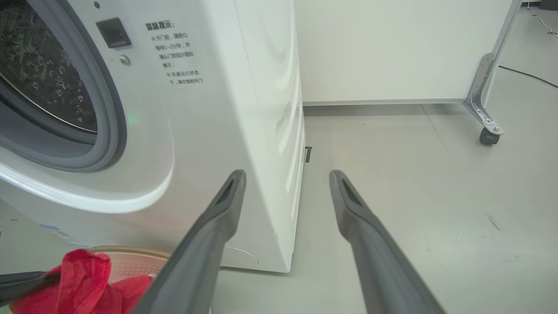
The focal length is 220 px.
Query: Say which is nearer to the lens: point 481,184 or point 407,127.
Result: Point 481,184
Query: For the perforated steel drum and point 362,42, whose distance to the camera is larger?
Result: Point 362,42
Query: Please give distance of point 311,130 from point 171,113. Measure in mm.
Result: Around 746 mm
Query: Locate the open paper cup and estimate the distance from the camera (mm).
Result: Open paper cup not found
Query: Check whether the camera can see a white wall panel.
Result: Yes
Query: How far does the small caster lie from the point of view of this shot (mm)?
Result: Around 664 mm
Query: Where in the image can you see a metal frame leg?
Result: 479,82
